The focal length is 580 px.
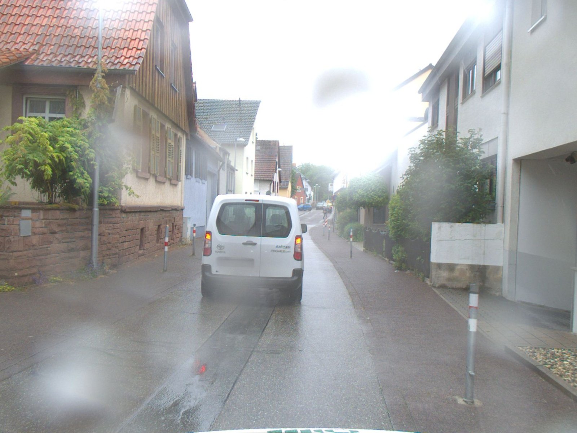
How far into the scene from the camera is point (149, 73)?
49.2 ft

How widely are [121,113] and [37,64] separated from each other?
202 centimetres

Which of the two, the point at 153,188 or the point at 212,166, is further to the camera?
the point at 212,166

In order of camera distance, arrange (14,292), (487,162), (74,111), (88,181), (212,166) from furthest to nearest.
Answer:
(212,166) > (487,162) > (74,111) > (88,181) > (14,292)

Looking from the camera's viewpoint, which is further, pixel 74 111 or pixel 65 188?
pixel 74 111

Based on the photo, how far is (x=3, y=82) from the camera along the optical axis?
12.7 meters

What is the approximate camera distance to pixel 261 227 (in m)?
9.60

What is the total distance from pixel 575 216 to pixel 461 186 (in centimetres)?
233

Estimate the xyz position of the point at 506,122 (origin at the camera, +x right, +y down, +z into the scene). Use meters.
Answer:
(4.89, -2.02, 13.10)

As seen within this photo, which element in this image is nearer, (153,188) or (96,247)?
(96,247)

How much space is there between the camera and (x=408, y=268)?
614 inches

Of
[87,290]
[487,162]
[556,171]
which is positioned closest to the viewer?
[87,290]

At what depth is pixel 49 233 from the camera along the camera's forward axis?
10.4 m

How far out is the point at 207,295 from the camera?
31.6 ft

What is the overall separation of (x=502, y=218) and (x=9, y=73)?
11401 millimetres

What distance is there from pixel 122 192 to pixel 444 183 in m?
7.14

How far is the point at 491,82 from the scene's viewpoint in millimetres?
14765

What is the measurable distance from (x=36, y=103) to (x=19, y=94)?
0.46m

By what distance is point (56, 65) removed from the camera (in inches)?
501

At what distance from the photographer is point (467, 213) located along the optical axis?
13030mm

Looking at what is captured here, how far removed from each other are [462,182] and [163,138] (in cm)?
945

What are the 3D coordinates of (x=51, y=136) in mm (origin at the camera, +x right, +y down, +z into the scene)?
(-4246, -1361, 10355)

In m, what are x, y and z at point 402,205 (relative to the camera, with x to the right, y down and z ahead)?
(3.11, -0.30, 15.87)
